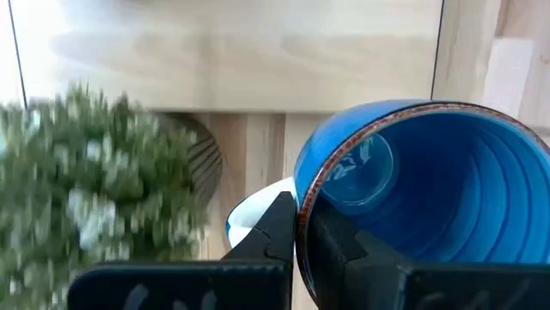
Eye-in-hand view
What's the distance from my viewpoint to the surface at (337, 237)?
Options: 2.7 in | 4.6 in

2.7 in

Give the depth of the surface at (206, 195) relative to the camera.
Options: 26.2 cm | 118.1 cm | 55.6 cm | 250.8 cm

26.2 cm

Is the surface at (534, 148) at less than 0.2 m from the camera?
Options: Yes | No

Yes

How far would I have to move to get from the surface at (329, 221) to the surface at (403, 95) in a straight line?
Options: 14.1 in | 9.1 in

9.1 in

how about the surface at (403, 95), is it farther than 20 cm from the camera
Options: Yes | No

Yes

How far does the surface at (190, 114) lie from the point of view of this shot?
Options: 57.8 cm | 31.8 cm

31.8 cm

